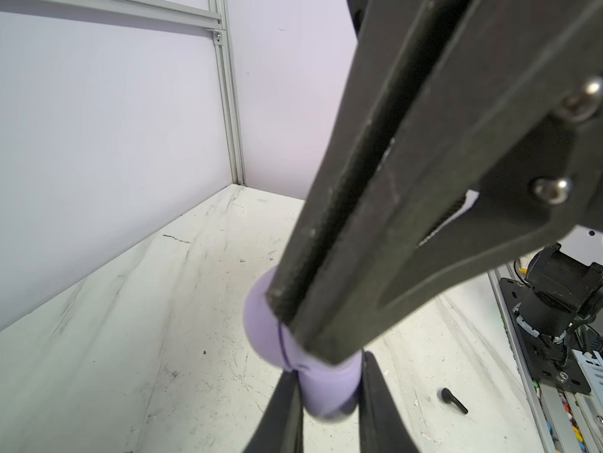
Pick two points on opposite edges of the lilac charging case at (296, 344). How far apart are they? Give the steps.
True span ~ 4.7 cm
Opposite edges: (247, 295), (354, 401)
Apparent span = sqrt((354 - 247)**2 + (401 - 295)**2) = 151 px
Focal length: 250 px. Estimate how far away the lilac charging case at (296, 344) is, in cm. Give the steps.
Distance from the camera = focal length * true span / apparent span = 250 * 4.7 / 151 = 7.8 cm
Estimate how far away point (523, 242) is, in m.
0.065
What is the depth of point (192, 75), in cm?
60.4
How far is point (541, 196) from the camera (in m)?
0.061
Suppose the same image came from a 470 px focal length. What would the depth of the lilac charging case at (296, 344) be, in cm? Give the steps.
Distance from the camera = focal length * true span / apparent span = 470 * 4.7 / 151 = 14.6 cm
